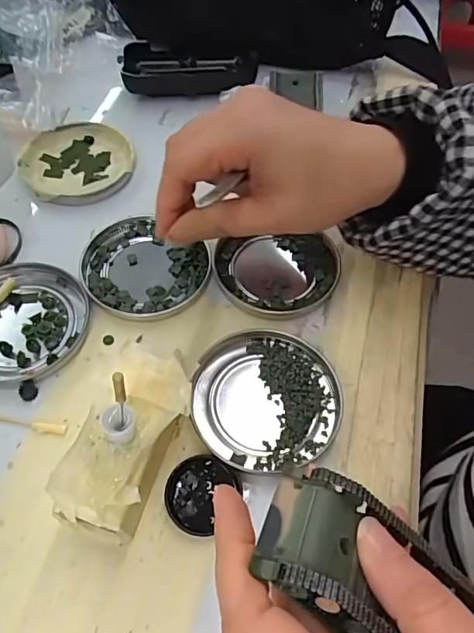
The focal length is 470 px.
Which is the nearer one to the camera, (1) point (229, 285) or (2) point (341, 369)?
(2) point (341, 369)

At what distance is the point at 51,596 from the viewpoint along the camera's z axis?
20.4cm

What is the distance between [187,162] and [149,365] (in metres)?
0.100

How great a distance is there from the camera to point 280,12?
410 millimetres

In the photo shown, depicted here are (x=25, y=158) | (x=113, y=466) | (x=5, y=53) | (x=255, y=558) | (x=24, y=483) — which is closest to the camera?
(x=255, y=558)

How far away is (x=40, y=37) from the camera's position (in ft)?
1.332

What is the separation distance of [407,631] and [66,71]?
0.443 metres

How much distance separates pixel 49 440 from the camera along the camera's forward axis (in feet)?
0.786

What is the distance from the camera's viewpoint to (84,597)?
0.204 meters

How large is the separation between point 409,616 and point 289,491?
5.1 cm

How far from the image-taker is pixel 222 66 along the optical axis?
0.420 meters

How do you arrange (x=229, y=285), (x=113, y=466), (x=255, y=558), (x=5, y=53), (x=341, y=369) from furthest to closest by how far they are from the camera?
(x=5, y=53) > (x=229, y=285) > (x=341, y=369) > (x=113, y=466) > (x=255, y=558)

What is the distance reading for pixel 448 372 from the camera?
49.5 cm

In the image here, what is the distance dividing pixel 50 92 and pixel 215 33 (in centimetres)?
16.6

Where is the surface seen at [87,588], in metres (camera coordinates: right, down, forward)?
(-0.065, 0.119, 0.206)

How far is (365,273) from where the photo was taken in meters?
0.296

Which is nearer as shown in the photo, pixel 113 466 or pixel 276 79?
pixel 113 466

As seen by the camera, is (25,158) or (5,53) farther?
(5,53)

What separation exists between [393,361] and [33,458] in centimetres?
20.0

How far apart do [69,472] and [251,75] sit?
341mm

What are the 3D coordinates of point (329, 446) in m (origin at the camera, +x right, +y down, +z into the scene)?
(0.048, 0.067, 0.243)

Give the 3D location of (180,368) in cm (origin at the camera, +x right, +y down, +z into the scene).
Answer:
(-2.7, 2.5, 22.8)

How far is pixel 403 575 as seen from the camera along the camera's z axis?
152 millimetres
